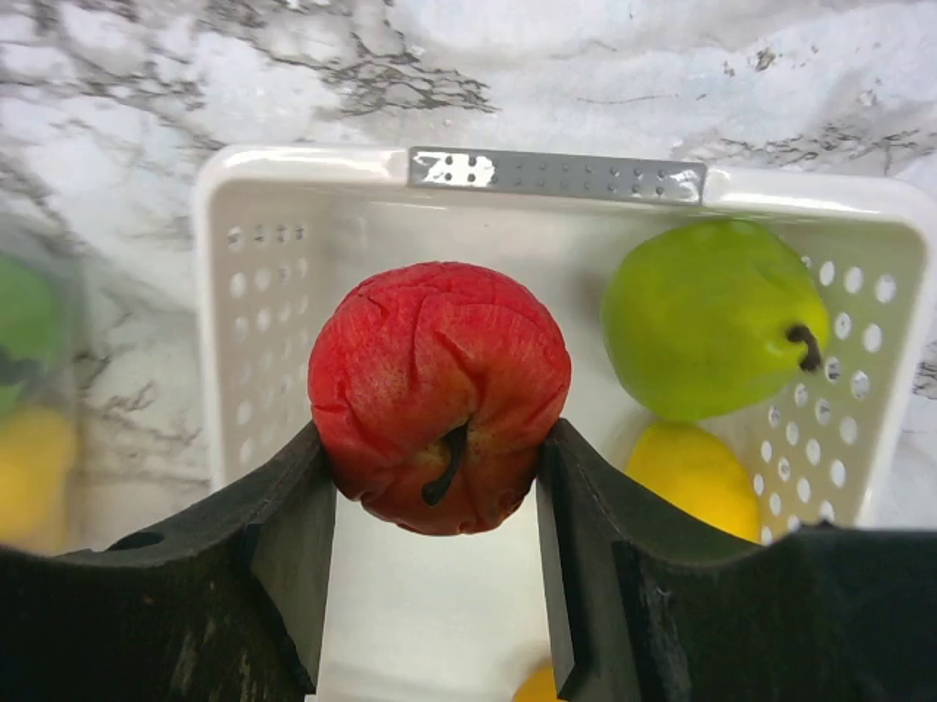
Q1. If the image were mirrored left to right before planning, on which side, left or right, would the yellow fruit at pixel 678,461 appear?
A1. left

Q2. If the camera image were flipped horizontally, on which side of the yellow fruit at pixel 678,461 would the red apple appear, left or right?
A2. right

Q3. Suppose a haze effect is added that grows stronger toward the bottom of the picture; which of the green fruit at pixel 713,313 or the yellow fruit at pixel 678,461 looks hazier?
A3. the yellow fruit

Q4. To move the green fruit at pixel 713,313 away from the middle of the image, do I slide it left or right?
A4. right

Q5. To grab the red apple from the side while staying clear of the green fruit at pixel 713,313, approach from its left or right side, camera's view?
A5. left

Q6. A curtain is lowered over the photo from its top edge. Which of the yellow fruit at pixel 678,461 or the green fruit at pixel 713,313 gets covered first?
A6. the green fruit

